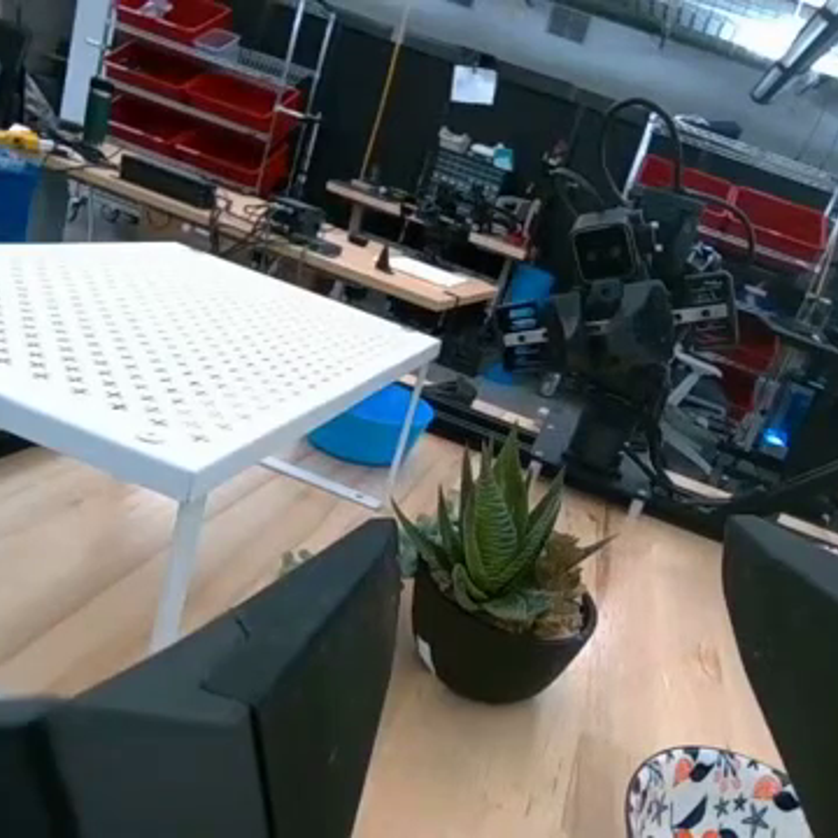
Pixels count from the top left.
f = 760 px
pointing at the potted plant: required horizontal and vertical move Correction is 1.0 cm left and 14.6 cm down.
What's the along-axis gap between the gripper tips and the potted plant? 21.3 cm.
